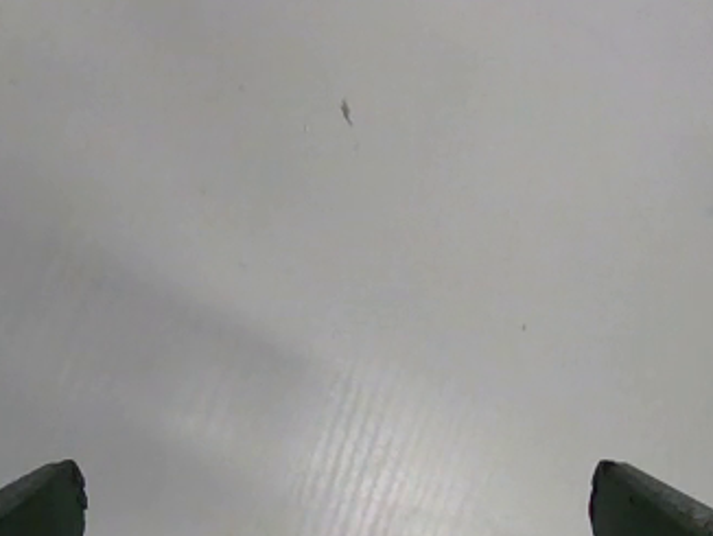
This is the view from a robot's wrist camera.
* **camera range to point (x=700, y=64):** 30.9 cm.
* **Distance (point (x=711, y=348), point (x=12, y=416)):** 23.3 cm.
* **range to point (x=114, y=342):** 24.6 cm.
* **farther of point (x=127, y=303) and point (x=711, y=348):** Point (x=711, y=348).
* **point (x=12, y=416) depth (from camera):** 23.6 cm.
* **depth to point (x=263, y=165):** 26.3 cm.
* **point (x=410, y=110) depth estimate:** 27.8 cm.
